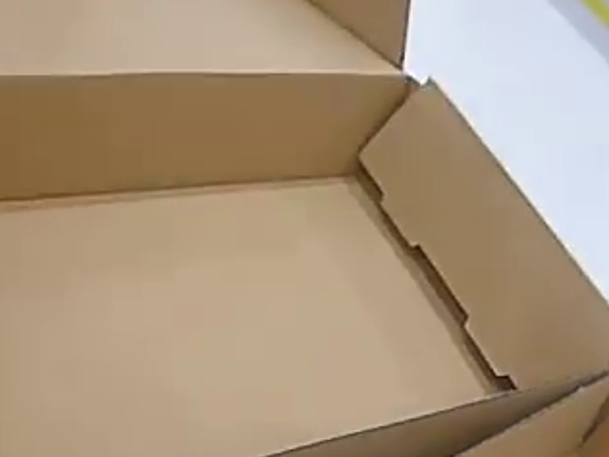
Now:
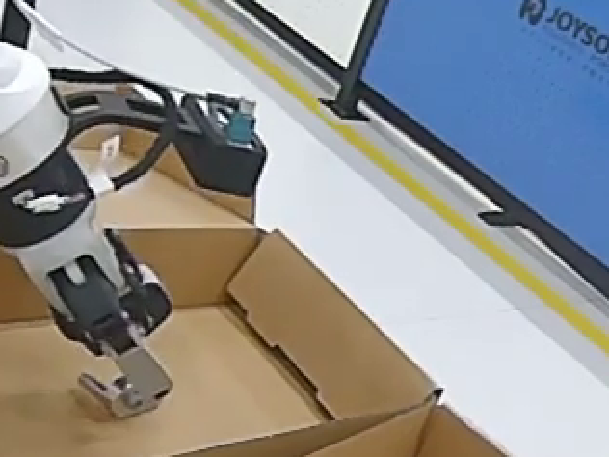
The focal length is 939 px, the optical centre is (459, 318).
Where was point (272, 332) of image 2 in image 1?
[413, 226]
